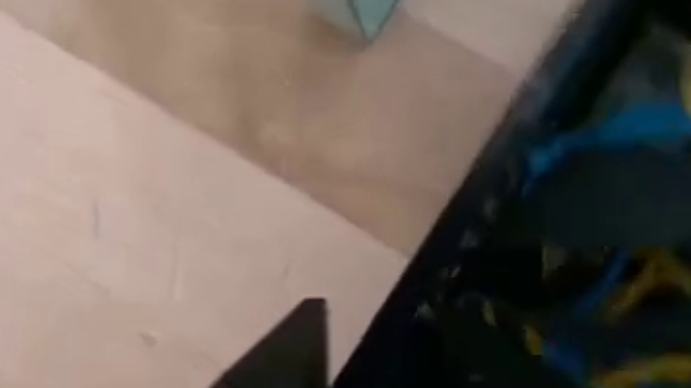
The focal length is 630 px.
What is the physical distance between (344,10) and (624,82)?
0.05 meters

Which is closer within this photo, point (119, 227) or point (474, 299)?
point (474, 299)

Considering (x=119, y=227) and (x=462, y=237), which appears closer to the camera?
(x=462, y=237)

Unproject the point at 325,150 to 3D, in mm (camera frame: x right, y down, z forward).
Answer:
(-5, -10, 148)

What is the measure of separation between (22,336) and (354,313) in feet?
0.28

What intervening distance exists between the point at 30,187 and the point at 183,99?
1.80 inches

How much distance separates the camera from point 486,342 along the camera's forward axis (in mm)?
86

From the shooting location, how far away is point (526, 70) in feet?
0.47

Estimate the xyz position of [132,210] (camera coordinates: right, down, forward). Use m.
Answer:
(-0.052, 0.004, 0.153)

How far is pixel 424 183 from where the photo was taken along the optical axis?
0.15 meters

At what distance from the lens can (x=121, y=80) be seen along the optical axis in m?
0.15

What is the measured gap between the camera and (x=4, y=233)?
0.16 meters

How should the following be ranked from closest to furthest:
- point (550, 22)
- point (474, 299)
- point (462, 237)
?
point (462, 237), point (474, 299), point (550, 22)

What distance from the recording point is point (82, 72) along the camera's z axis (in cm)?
15.5

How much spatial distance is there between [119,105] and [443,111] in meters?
0.08

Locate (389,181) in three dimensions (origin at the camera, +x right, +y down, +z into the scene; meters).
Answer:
(0.010, -0.003, 0.147)

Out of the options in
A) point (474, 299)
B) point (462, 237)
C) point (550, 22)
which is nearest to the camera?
point (462, 237)

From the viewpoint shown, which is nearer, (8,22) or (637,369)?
(637,369)

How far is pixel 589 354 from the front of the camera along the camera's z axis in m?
0.12

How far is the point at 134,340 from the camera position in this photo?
153mm

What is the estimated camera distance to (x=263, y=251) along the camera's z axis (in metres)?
0.15

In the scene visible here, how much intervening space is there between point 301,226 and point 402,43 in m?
0.05

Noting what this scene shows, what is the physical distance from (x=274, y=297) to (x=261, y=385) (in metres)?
0.08
